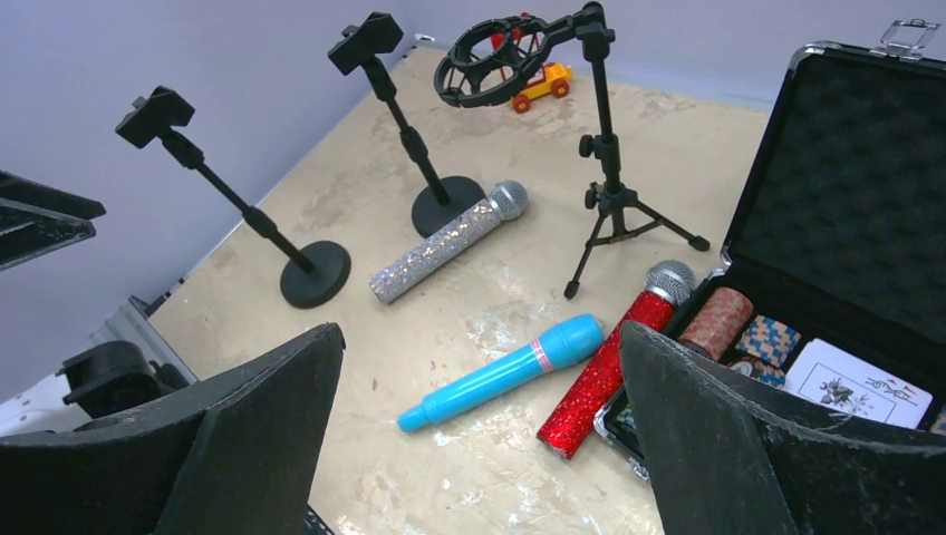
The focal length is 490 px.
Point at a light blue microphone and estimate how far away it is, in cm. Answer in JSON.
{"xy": [566, 344], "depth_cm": 48.7}
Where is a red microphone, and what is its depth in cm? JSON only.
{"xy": [566, 428], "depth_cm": 44.8}
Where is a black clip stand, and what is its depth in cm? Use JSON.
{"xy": [317, 270], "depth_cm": 68.8}
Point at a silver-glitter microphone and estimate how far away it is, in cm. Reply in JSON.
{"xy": [498, 208], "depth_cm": 61.6}
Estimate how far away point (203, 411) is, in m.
0.080
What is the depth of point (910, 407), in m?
0.381
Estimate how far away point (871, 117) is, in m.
0.349
